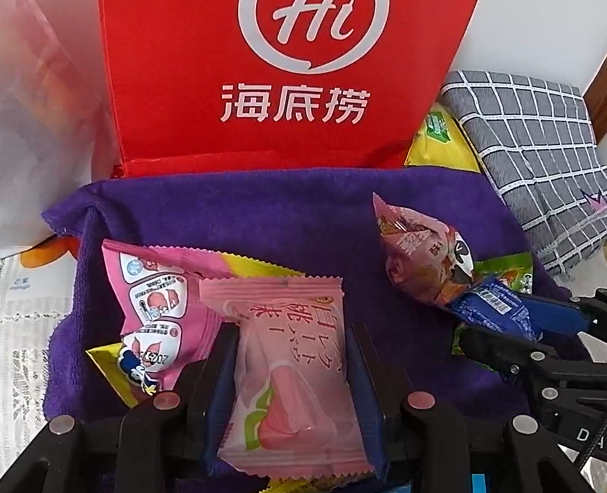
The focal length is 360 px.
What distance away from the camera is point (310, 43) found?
0.573ft

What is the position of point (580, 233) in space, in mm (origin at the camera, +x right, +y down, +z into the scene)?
(301, -14, 300)

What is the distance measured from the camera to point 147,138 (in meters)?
0.197

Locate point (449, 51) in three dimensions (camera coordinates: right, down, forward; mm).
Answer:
(101, -132, 202)

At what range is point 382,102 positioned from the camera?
0.729 feet

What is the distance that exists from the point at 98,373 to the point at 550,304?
242 mm

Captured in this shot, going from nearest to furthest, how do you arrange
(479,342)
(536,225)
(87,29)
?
(479,342) < (87,29) < (536,225)

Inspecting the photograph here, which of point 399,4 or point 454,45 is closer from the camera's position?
point 399,4

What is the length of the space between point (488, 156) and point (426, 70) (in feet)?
0.412

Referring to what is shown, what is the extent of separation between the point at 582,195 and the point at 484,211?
0.705 feet

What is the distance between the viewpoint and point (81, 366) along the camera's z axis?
0.137 m

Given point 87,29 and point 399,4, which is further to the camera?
point 87,29

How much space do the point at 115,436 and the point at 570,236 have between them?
0.392m

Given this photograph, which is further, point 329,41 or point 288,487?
point 329,41

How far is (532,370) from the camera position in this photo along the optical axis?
0.401 feet

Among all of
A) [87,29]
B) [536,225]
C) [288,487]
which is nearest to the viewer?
[288,487]

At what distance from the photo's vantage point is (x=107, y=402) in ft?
0.453

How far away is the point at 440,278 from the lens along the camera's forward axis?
0.687 feet

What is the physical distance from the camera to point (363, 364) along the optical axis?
0.088 metres

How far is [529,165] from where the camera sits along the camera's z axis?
31.6cm

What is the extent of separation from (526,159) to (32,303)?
0.458 metres

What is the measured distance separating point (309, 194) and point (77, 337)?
179 millimetres

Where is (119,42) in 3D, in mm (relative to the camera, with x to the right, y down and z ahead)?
(-92, -103, 141)
